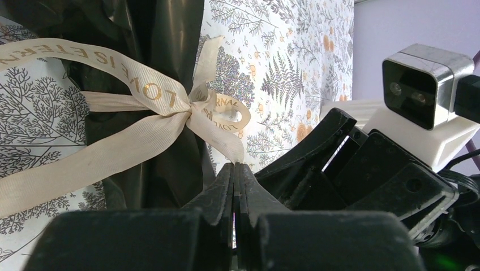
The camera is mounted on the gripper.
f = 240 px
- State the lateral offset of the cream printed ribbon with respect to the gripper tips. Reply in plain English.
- Just about 12.3 centimeters to the left.
